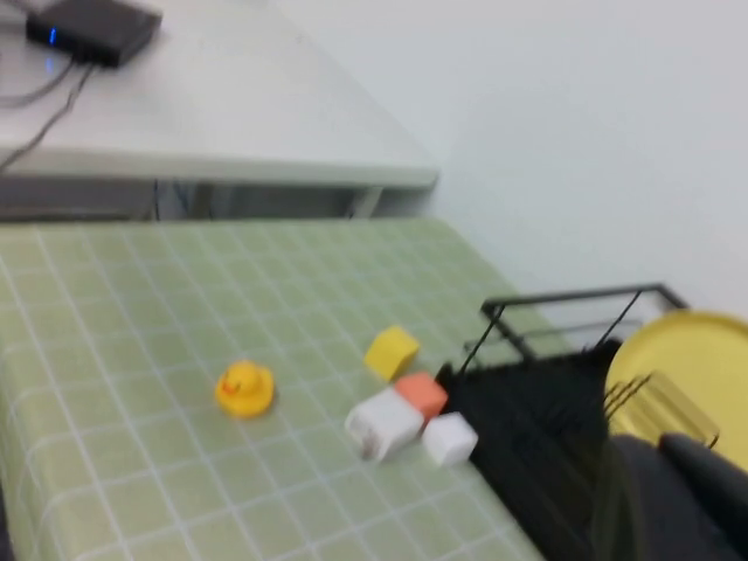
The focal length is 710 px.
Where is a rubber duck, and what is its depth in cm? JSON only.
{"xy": [246, 388], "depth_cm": 56.1}
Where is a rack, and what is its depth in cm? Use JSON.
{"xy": [539, 411], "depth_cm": 68.8}
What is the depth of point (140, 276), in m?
0.664
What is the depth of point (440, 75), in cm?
105.6
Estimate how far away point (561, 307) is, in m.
0.892
